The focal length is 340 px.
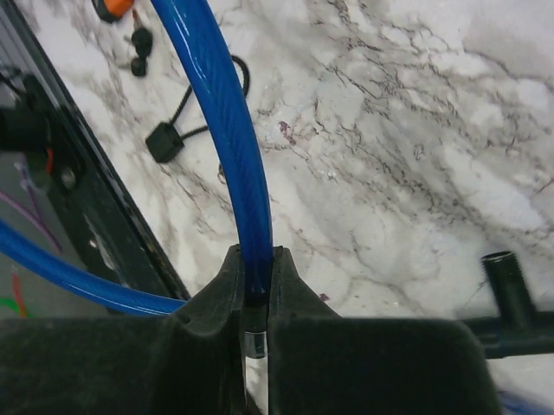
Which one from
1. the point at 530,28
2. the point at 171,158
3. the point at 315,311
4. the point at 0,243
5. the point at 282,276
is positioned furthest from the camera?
the point at 171,158

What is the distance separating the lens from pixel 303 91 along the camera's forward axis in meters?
0.282

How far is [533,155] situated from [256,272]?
194 mm

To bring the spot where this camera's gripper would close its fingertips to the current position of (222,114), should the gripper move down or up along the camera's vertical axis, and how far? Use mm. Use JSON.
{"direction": "up", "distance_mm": 45}

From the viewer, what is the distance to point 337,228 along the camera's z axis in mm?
280

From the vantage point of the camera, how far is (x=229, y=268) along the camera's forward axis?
0.115 metres

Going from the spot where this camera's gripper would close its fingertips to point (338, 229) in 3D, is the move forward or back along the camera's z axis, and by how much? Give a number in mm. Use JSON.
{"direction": "forward", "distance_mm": 131}

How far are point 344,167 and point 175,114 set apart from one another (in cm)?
19.0

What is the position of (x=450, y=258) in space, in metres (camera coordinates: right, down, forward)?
(0.120, 0.034, 0.237)

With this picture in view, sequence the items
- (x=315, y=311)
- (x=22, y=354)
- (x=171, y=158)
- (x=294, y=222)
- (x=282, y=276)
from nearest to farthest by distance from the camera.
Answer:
(x=22, y=354)
(x=315, y=311)
(x=282, y=276)
(x=294, y=222)
(x=171, y=158)

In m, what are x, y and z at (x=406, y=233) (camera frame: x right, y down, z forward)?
(0.094, 0.018, 0.252)

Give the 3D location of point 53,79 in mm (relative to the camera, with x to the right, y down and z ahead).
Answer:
(-328, -189, 485)

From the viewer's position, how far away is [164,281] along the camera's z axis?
40.8cm

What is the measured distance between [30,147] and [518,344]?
1.935 ft

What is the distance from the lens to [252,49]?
11.97 inches

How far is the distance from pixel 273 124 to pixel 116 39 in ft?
0.821

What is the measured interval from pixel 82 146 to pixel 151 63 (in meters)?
0.175

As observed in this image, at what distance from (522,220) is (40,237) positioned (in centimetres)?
63.9

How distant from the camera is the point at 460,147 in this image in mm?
227

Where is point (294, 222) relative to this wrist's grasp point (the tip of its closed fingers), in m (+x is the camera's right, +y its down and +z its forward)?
(0.019, -0.008, 0.152)

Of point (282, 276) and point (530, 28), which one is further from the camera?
point (530, 28)

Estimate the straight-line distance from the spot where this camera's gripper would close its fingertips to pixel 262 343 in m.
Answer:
0.039

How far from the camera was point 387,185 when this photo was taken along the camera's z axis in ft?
0.837

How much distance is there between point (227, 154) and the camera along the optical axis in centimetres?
9.6

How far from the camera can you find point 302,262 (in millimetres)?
301

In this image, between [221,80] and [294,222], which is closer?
[221,80]
